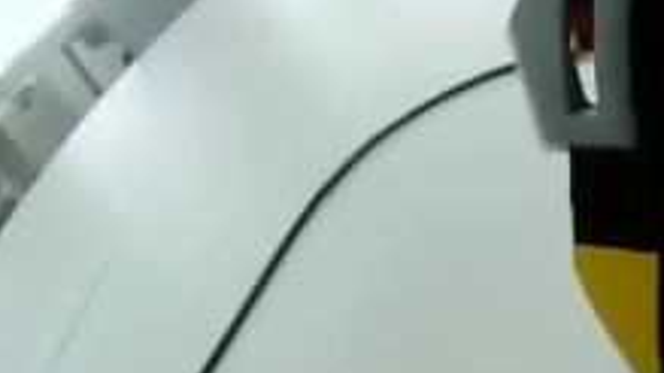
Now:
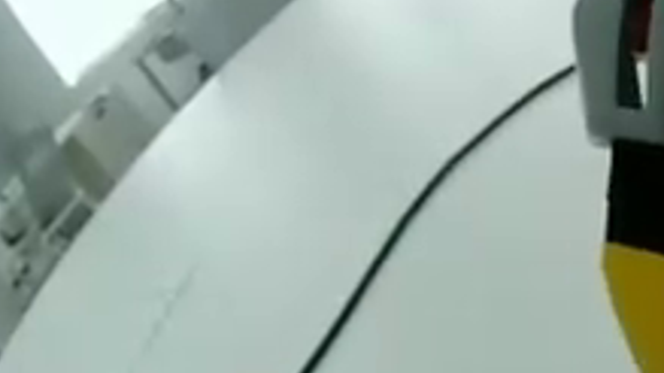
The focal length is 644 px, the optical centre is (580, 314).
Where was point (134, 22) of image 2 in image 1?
[61, 9]
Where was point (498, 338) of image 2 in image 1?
[404, 322]
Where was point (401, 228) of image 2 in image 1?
[310, 213]
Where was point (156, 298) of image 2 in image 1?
[74, 291]
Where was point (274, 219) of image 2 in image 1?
[187, 207]
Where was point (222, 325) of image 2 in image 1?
[137, 317]
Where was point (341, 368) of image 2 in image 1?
[250, 357]
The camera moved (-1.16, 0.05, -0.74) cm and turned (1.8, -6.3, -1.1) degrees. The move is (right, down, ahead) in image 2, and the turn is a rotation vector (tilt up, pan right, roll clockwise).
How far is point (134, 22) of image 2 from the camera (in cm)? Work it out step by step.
Same point in image 1: (61, 9)
Lens distortion: too large to triangulate
Estimated depth: about 247.5 cm
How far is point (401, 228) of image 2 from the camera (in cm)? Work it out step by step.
Same point in image 1: (310, 213)
Lens distortion: too large to triangulate
Estimated depth: about 43.6 cm
